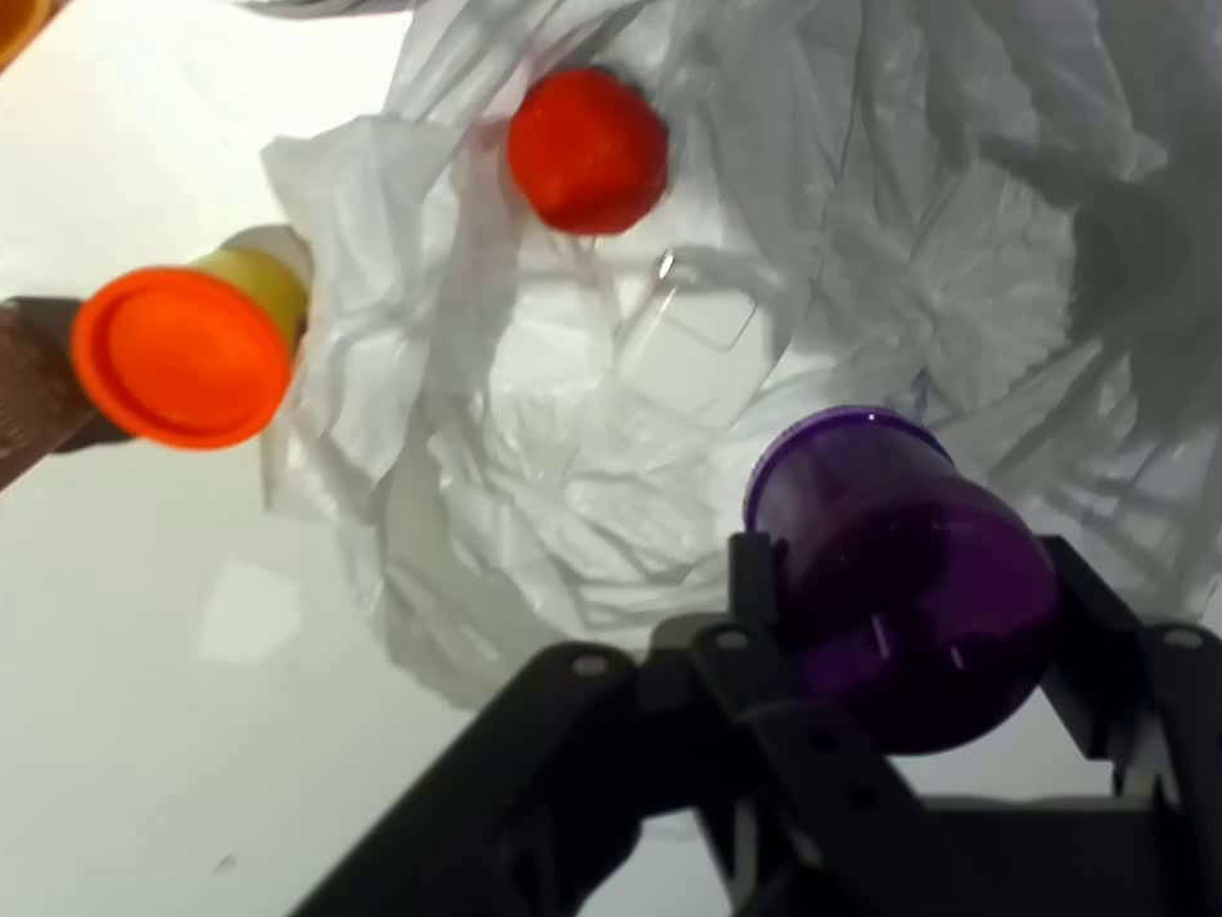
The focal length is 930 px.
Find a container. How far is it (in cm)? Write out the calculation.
Location: (186, 333)
Edge pixels: (175, 267), (238, 442)
Span in pixels = √((238 − 175)² + (442 − 267)²) = 186 px
Physical span ≈ 4.9 cm
Depth = focal length × physical span ÷ span in pixels = 930 × 4.9 ÷ 186 = 24.5 cm
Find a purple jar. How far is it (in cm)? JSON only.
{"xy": [915, 628], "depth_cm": 13.9}
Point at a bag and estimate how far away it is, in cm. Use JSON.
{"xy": [1040, 212], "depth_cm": 30.5}
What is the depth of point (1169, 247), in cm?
30.9
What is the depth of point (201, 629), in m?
0.35
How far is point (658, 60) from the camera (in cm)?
26.7
